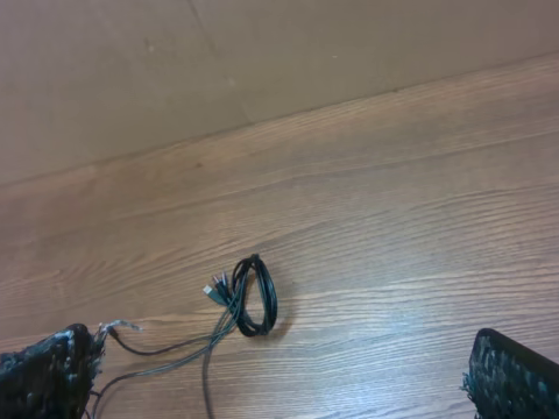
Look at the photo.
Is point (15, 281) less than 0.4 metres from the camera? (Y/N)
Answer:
N.
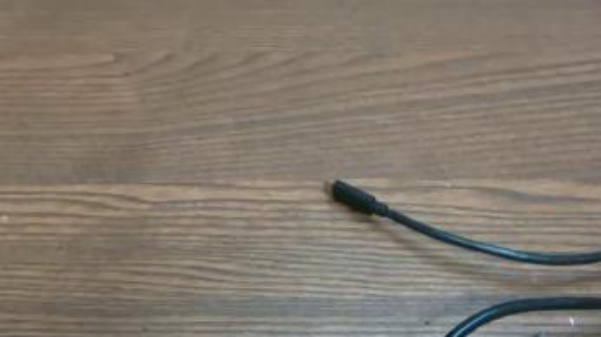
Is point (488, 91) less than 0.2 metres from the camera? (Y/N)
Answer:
N.
